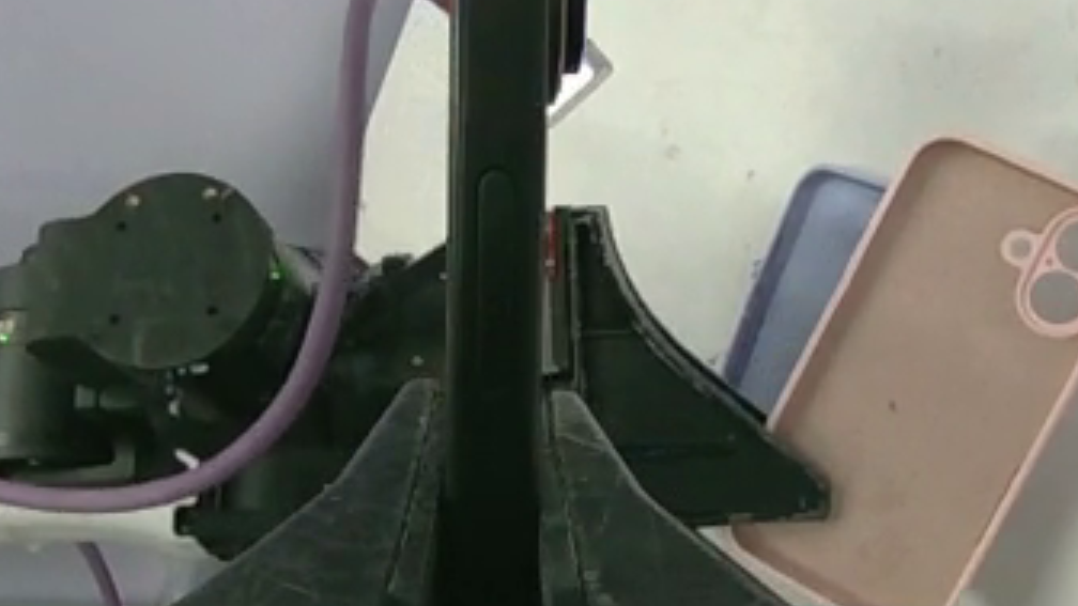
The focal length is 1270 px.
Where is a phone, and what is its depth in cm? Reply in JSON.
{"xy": [948, 354], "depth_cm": 39.9}
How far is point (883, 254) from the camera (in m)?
0.412
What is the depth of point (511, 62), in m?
0.101
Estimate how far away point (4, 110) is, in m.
0.752
